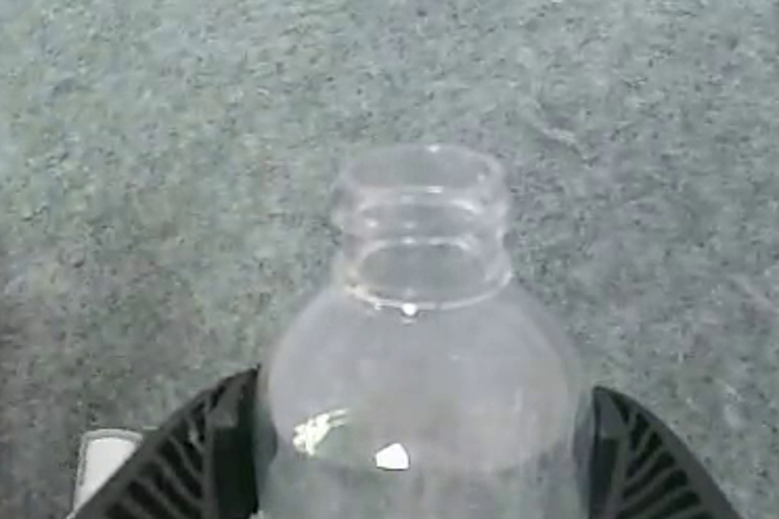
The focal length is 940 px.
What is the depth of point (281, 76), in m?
0.39
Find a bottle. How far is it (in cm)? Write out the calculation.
Pixel: (424, 442)
Edge pixels: (258, 453), (587, 453)
Size in the image = 587 - 258 = 329 px
True size ≈ 4.5 cm
Depth = focal length × true size / size in the image = 940 × 4.5 / 329 = 12.9 cm
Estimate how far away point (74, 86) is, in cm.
40.7
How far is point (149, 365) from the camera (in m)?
0.34
